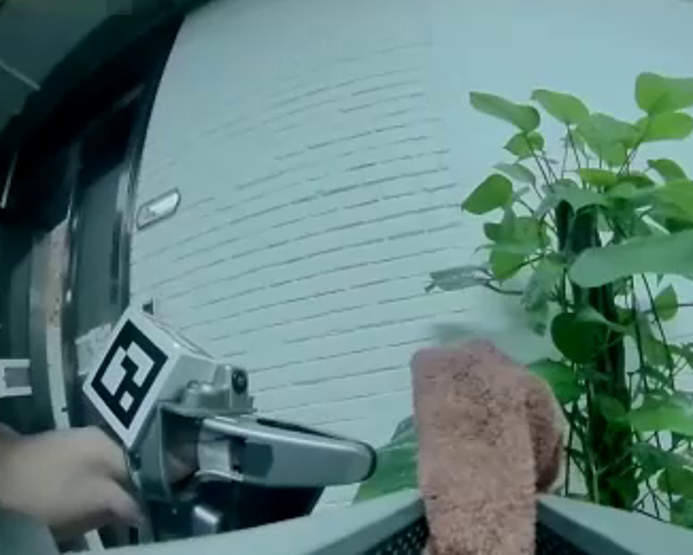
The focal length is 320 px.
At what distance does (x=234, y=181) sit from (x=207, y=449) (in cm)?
120.3

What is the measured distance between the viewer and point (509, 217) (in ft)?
2.009

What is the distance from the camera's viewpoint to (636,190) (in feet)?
0.975

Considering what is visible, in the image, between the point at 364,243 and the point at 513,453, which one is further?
the point at 364,243

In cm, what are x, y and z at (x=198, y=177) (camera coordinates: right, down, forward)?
(-59.2, -39.1, 133.4)

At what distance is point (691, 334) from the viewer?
558 mm

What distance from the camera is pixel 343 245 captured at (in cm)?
103.1

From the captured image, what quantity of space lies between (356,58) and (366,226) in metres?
0.712

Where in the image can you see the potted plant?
(617,286)

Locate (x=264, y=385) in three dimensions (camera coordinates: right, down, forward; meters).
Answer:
(-0.273, 0.333, 1.045)

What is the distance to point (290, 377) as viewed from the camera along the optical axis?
1.016 meters

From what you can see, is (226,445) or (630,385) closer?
(226,445)

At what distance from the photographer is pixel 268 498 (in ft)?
0.643

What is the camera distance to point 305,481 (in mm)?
174

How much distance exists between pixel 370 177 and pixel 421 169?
0.535ft

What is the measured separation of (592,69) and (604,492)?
133.0 centimetres

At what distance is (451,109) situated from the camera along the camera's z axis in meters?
1.000

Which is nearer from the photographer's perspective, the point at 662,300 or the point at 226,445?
the point at 226,445
